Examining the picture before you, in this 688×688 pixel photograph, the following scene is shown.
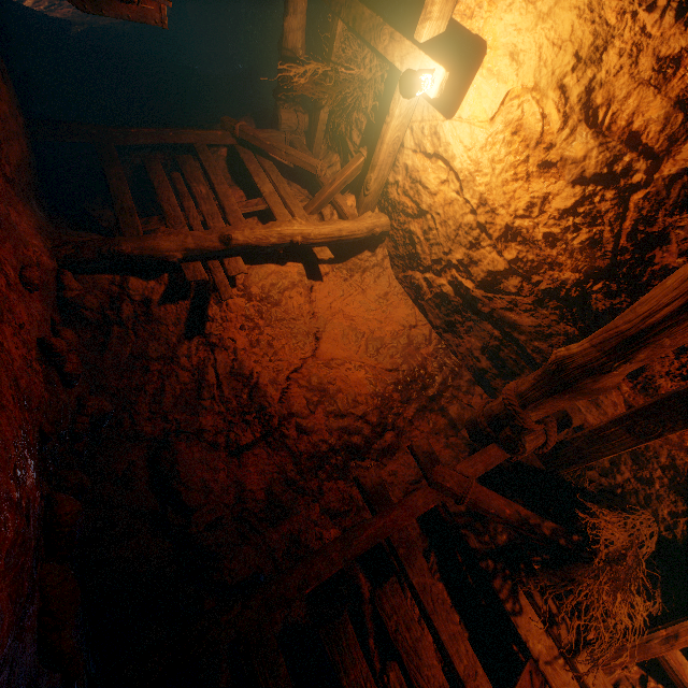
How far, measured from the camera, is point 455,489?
310 cm

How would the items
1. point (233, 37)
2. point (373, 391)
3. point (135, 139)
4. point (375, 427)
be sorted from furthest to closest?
point (233, 37) → point (135, 139) → point (373, 391) → point (375, 427)

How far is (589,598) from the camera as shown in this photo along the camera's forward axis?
277cm

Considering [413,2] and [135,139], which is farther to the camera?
[135,139]

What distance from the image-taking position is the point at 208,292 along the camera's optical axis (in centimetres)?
436

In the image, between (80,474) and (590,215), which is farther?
(590,215)

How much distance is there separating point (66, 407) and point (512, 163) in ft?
15.5

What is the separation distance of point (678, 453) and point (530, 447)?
121 cm

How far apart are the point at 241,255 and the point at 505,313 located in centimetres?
358

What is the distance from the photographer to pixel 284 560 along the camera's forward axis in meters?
3.13

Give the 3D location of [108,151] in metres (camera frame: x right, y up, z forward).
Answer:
(-3.41, 2.79, 4.97)

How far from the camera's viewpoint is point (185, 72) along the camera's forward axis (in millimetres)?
7594

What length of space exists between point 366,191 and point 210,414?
3.84 m

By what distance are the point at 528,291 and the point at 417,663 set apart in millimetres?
3517

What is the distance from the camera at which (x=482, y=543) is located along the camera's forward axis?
324 cm

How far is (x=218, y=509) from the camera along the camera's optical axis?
3164mm

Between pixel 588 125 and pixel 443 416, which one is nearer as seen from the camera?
pixel 588 125

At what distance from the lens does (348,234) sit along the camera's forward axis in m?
5.14

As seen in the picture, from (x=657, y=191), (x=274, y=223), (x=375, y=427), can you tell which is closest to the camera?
(x=657, y=191)

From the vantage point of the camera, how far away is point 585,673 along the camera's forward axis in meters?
2.77

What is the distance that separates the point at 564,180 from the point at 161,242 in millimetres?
4194

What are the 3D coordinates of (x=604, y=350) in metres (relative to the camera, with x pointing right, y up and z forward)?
(1.96, -0.05, 2.58)

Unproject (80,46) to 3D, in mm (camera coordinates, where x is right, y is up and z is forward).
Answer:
(-5143, 5792, 6703)
